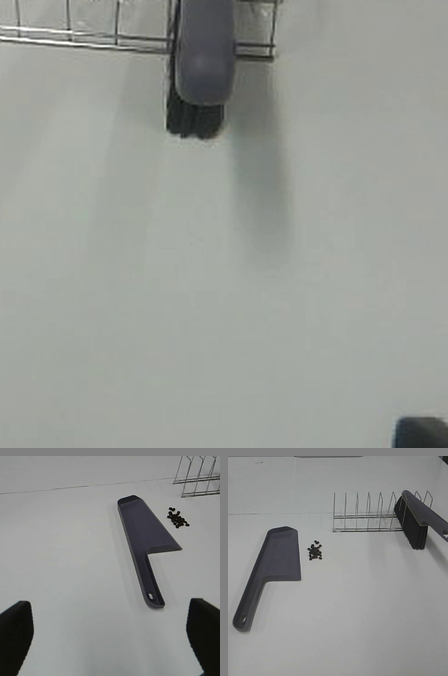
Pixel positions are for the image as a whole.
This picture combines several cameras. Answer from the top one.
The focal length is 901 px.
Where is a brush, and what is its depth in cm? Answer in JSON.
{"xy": [203, 17], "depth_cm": 42.9}
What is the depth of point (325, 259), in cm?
50.7
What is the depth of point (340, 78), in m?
0.629
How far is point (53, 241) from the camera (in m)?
0.519
